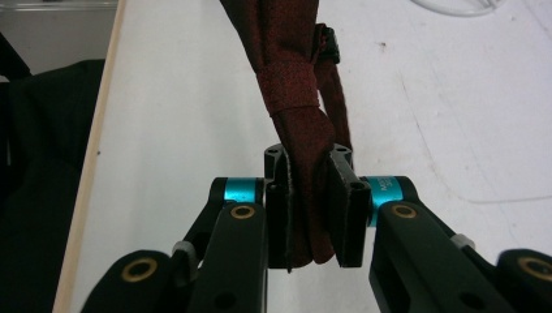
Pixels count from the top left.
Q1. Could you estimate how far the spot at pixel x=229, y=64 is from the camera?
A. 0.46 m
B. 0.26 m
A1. B

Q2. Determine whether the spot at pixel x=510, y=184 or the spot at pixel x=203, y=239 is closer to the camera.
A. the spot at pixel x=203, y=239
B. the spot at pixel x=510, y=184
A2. A

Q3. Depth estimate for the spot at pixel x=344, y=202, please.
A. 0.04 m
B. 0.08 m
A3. B

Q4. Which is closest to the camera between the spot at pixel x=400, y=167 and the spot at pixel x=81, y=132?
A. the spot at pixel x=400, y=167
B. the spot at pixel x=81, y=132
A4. A

